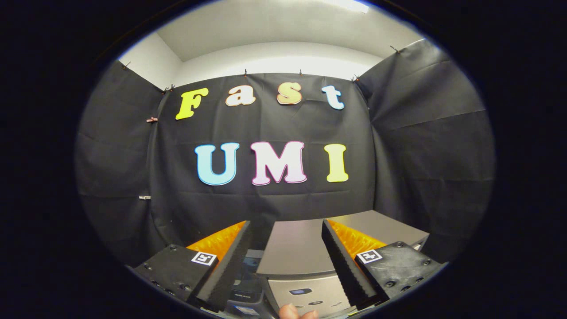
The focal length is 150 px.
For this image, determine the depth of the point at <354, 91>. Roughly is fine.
That's 1053 mm.
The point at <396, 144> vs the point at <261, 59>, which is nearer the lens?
Should be the point at <396, 144>.
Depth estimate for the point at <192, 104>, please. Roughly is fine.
That's 915 mm.
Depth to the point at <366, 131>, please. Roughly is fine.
Close to 969 mm.
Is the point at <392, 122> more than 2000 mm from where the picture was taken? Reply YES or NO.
NO
